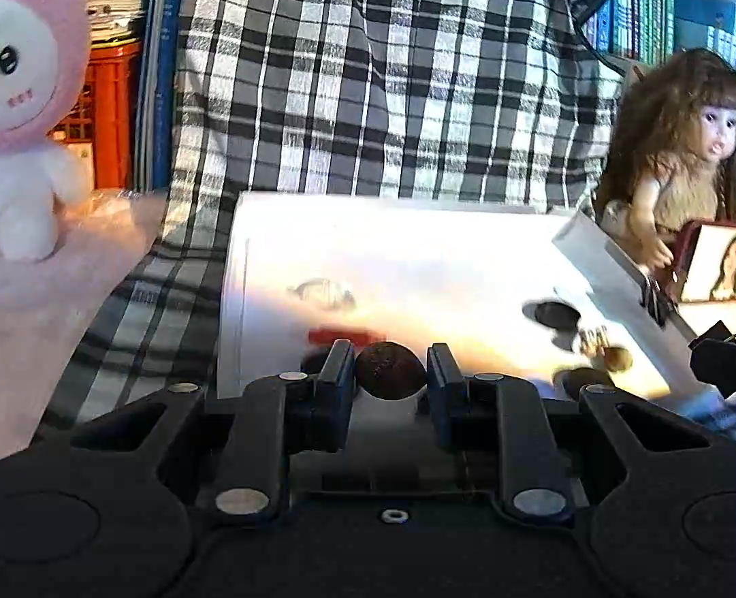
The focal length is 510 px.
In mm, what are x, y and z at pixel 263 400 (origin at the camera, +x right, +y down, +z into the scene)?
(-19, 19, 92)

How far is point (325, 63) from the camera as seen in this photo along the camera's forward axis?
0.367 m

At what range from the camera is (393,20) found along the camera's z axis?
1.238ft

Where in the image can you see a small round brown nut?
[391,379]

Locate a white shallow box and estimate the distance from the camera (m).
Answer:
(432, 246), 0.406 m

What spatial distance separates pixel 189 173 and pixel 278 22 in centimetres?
13.9

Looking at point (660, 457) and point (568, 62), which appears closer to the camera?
point (660, 457)

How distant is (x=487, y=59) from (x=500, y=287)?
0.199 meters

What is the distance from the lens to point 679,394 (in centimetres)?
28.5

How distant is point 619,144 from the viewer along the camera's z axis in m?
0.457

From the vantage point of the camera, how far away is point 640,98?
0.420 metres

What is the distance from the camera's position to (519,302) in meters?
0.361

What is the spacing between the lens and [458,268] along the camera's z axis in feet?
1.272

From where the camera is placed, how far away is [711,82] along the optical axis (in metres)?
0.361

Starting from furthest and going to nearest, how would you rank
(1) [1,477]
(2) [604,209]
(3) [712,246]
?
(2) [604,209], (3) [712,246], (1) [1,477]

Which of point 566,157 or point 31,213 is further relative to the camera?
point 566,157

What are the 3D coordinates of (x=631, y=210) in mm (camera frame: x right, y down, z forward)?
(257, -80, 444)

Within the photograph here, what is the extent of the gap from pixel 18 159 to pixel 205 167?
0.500 feet

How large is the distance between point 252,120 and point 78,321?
0.201 m
